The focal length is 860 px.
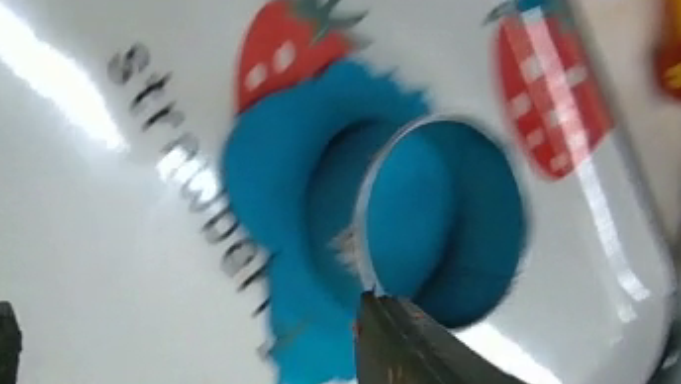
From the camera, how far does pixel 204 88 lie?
0.25 metres

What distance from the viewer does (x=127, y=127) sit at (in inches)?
9.41

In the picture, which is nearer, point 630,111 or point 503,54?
point 503,54

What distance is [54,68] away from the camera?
8.86 inches

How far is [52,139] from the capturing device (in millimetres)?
225

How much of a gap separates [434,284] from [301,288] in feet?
0.17

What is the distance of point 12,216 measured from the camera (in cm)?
21.9

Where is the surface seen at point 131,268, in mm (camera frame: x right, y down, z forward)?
(-60, 22, 240)

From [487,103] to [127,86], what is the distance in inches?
5.65

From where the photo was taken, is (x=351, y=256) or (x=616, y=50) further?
(x=616, y=50)

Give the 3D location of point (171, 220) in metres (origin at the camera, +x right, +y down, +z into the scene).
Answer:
(-0.050, 0.008, 0.248)

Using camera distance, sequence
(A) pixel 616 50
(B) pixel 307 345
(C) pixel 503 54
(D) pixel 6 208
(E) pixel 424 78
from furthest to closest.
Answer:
(A) pixel 616 50 > (C) pixel 503 54 > (E) pixel 424 78 > (B) pixel 307 345 > (D) pixel 6 208

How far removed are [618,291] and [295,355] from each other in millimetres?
162

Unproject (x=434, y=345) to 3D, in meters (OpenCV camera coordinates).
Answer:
(0.013, 0.022, 0.125)

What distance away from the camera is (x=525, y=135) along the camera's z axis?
339 mm

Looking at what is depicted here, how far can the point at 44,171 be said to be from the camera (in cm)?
22.4

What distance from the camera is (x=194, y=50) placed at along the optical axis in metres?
0.25

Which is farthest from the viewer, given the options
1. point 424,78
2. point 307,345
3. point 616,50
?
point 616,50

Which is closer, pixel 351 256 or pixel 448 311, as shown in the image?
pixel 351 256

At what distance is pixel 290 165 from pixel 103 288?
7.2cm

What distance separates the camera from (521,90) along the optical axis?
337 mm

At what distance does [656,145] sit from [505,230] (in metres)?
0.13

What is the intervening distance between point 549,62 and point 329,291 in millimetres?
133
